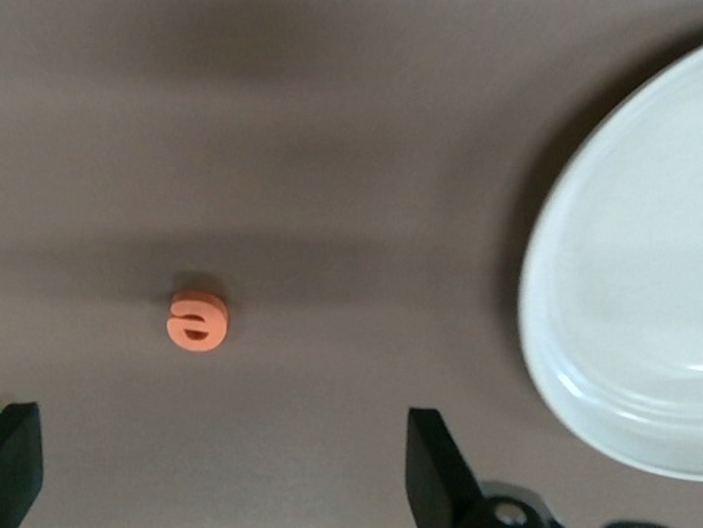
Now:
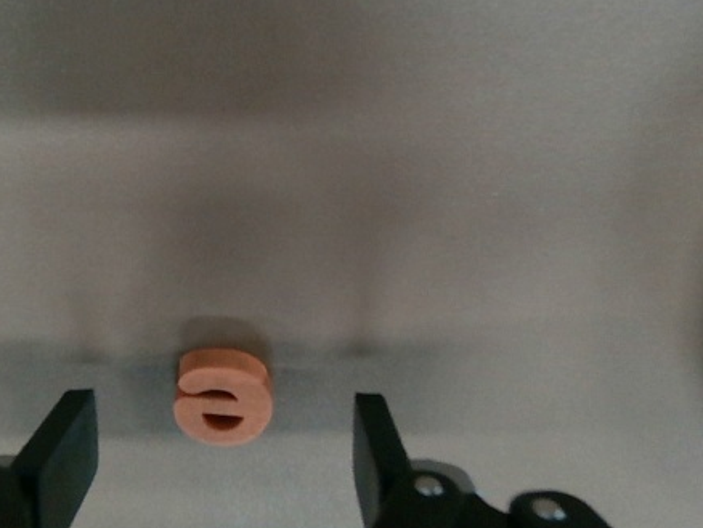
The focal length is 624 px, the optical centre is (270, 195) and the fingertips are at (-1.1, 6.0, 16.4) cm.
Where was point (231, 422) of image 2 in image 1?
[201, 335]
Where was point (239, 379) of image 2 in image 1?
[208, 309]
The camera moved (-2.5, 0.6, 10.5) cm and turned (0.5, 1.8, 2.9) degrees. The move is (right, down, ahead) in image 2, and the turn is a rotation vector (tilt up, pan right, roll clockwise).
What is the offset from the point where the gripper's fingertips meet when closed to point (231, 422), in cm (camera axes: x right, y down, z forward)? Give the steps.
Same point in image 1: (201, 335)
Lens distortion: small
Corrected for the turn = (201, 335) rotated by (-0.5, -1.8, -2.9) degrees = (188, 345)
Parallax in y = 345 - 422 = -77 px
Pixels from centre = 345 - 195 = 150 px
Depth = (focal length · move down - pixels from centre · move ahead) / parallax = (624 · 0.6 - 150 · 10.5) / (-77) = (374.4 - 1575) / (-77) = -1200.6 / (-77) = 15.6 cm
Right of the camera = (x - centre x) · depth / focal length = (231 - 270) · 15.6 / 624 = -1.0 cm
Down from the camera = (y - centre y) · depth / focal length = (422 - 195) · 15.6 / 624 = 5.7 cm
From the fingertips = (right, down, depth) - fingertips = (-1.0, 5.7, 15.6) - (-1.1, 6.0, 16.4) = (0.1, -0.3, -0.8) cm
Is that point where the fingertips would close? yes
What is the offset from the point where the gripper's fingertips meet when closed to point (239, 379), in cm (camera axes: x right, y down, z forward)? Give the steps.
Same point in image 1: (208, 309)
Lens distortion: small
Corrected for the turn = (208, 309) rotated by (-0.5, -1.8, -2.9) degrees = (194, 319)
Parallax in y = 319 - 379 = -60 px
Pixels from centre = 319 - 195 = 124 px
Depth = (focal length · move down - pixels from centre · move ahead) / parallax = (624 · 0.6 - 124 · 10.5) / (-60) = (374.4 - 1302) / (-60) = -927.6 / (-60) = 15.5 cm
Right of the camera = (x - centre x) · depth / focal length = (239 - 270) · 15.5 / 624 = -0.8 cm
Down from the camera = (y - centre y) · depth / focal length = (379 - 195) · 15.5 / 624 = 4.6 cm
From the fingertips = (right, down, depth) - fingertips = (-0.8, 4.6, 15.5) - (-1.1, 6.0, 16.4) = (0.3, -1.4, -0.9) cm
Is that point where the fingertips would close? maybe
